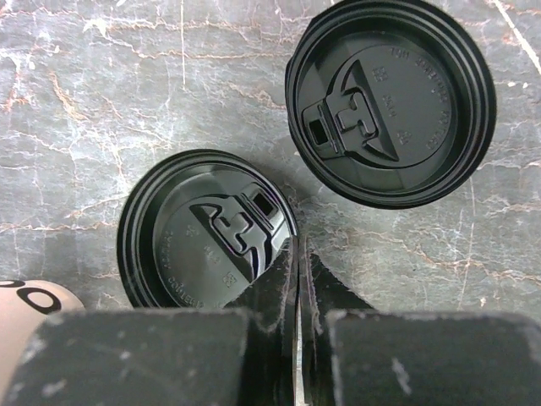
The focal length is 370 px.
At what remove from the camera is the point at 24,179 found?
20.3 cm

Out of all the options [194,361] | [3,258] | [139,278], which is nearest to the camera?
[194,361]

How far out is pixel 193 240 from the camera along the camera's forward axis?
185 millimetres

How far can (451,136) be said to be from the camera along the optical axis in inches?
6.42

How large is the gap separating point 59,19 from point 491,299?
267 millimetres

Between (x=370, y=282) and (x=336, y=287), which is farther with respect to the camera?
(x=370, y=282)

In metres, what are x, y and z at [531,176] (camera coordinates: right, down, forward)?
(0.133, -0.014, 0.174)

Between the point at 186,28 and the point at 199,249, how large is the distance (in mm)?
114

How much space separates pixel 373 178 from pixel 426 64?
0.06 meters

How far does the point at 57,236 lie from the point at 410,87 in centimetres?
19.3

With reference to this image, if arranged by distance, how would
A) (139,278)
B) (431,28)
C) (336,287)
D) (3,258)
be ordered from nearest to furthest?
(336,287)
(431,28)
(139,278)
(3,258)

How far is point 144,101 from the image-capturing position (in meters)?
0.20

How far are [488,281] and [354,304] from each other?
0.14 metres

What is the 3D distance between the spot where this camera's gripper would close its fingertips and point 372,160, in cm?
5.1

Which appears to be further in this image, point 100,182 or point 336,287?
point 100,182

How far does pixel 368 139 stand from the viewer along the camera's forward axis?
0.525ft

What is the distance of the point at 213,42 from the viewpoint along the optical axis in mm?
192

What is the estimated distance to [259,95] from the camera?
0.19 meters

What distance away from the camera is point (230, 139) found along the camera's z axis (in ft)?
0.63

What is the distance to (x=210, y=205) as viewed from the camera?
0.18 m

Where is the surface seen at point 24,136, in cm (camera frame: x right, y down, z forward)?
(-12.8, -3.5, 20.3)

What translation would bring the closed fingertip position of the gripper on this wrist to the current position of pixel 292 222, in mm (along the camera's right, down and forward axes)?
(-2, -9, 19)

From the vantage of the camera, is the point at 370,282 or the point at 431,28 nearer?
the point at 431,28

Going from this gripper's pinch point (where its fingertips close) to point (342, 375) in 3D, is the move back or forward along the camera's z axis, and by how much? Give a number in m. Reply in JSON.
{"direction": "back", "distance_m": 0.118}

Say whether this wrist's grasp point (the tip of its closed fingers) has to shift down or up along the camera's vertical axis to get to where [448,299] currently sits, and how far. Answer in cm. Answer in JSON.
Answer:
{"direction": "down", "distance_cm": 3.2}

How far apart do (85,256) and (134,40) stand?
116 millimetres

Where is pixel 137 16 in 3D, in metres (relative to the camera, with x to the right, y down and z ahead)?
(-0.069, -0.097, 0.196)
